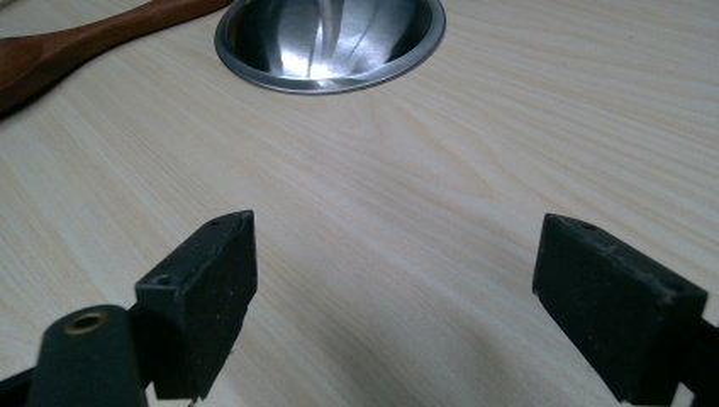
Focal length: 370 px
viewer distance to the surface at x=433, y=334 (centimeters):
12
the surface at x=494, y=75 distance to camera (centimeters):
20
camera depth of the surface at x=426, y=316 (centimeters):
13
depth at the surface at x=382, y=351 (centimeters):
12
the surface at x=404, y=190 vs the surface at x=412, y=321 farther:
surface at x=404, y=190
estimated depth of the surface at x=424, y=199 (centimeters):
16
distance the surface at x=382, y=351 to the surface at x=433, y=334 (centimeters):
2
